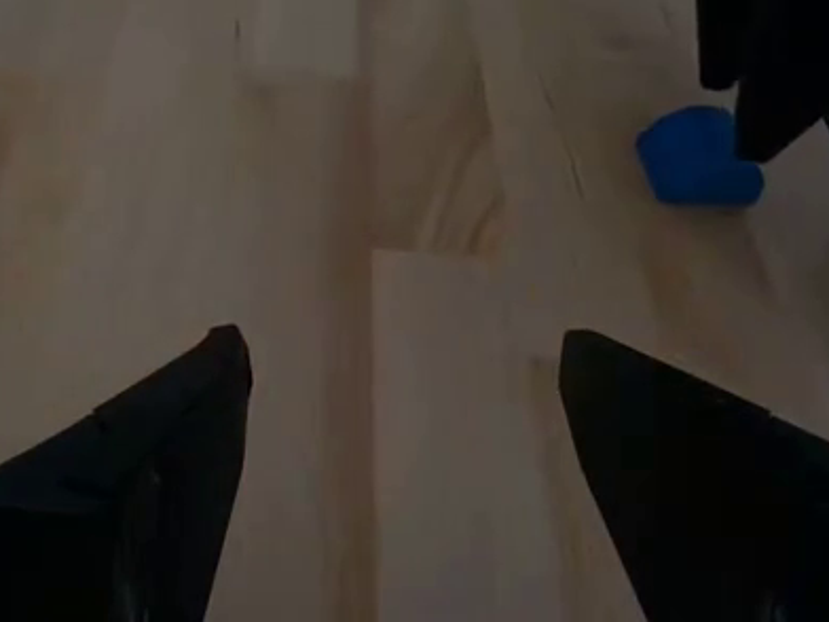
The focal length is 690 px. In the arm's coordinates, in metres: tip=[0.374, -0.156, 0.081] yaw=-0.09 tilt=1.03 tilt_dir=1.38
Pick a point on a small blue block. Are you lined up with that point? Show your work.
Small blue block: at (698, 176)
Going straight down, the gripper lands at: (345, 518)
Error right in the image ≈ 0.118 m
Error up in the image ≈ 0.112 m
Image right, in the arm's axes = (cos(yaw), sin(yaw)) = (cos(-0.09), sin(-0.09)) = (0.996, -0.090)
Image up, in the arm's axes = (-sin(yaw), cos(yaw)) = (0.090, 0.996)
Move = error right × image right + error up × image up = 0.118 × (0.996, -0.090) + 0.112 × (0.090, 0.996) = (0.128, 0.101) m
Goal = tip + move = (0.374, -0.156) + (0.128, 0.101) = (0.502, -0.055) m
Length of the move = √(0.128² + 0.101²) = 0.163 m
Lined up (within 0.02 m)? 0.163 ≥ 0.02, so no
